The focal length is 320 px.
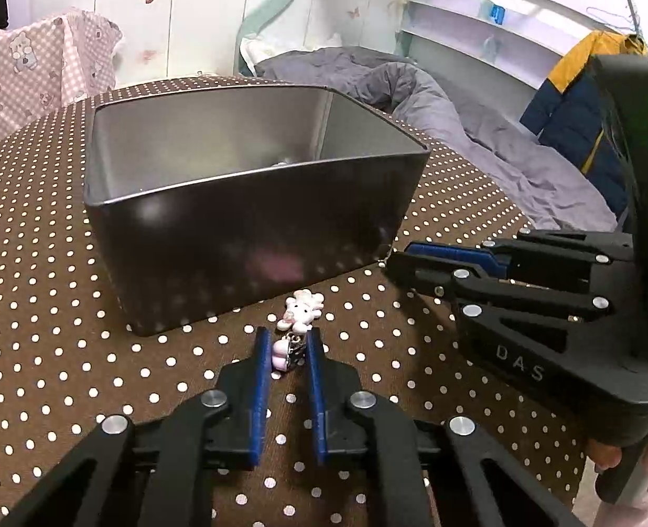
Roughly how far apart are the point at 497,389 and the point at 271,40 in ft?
6.061

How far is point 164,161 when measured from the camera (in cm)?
16.0

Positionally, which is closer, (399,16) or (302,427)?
(302,427)

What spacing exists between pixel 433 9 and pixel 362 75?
1038 mm

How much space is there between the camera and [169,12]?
108.6 cm

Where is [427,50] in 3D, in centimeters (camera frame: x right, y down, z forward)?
(71.8, -137.1, 170.6)

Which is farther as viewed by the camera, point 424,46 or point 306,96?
point 424,46

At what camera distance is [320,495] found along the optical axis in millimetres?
90

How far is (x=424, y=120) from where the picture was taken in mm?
825

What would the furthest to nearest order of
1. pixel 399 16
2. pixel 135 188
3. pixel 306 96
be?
1. pixel 399 16
2. pixel 306 96
3. pixel 135 188

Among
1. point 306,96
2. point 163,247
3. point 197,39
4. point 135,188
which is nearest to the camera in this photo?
point 163,247

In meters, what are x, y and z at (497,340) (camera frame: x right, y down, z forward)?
(0.057, 0.025, 0.093)

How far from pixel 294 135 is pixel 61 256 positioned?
0.160 meters

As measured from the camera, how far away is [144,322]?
11.1 cm

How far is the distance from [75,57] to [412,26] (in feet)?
6.513

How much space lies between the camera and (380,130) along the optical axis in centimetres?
16.3

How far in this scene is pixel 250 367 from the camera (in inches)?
3.57

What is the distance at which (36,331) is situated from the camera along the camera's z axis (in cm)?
9.8

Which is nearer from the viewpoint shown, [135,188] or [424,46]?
[135,188]

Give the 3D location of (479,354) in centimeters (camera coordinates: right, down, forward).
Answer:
(5.5, 3.1, 10.1)

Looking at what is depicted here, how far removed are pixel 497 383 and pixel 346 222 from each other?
4.29 inches

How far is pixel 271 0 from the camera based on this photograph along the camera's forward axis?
127.5 cm

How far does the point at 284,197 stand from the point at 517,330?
0.305ft
